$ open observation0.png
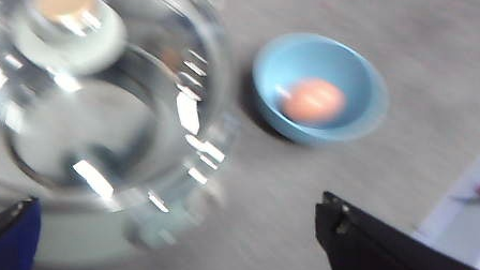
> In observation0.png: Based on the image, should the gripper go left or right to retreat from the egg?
Left
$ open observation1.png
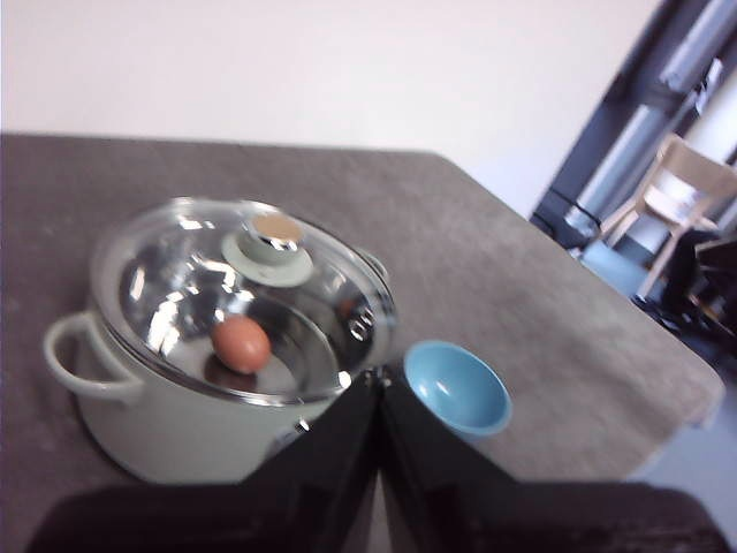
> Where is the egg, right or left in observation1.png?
Left
